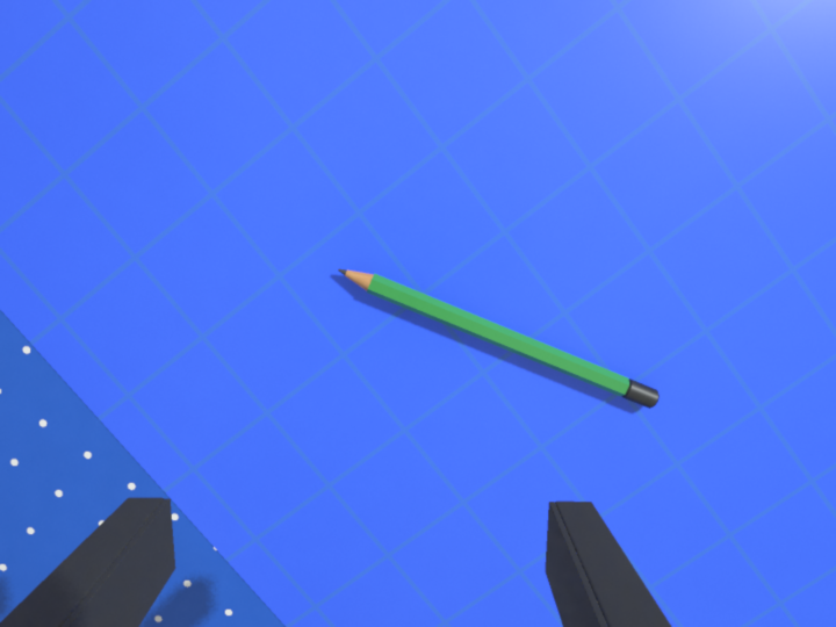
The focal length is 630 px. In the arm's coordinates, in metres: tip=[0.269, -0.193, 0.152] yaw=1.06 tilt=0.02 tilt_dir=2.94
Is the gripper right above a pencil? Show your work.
Pencil: at (504, 338)
Going straight down, the gripper lands at: (392, 359)
Error right in the image ≈ 0.041 m
Error up in the image ≈ 0.010 m
Image right, in the arm's axes = (cos(yaw), sin(yaw)) = (cos(1.06), sin(1.06)) = (0.489, 0.872)
Image up, in the arm's axes = (-sin(yaw), cos(yaw)) = (-0.872, 0.489)
Move = error right * image right + error up * image up = 0.041 * (0.489, 0.872) + 0.010 * (-0.872, 0.489) = (0.011, 0.041) m
Goal = tip + move = (0.269, -0.193) + (0.011, 0.041) = (0.280, -0.152) m
Length of the move = sqrt(0.011^2 + 0.041^2) = 0.042 m
Lined up (within 0.02 m)? 0.042 >= 0.02, so no
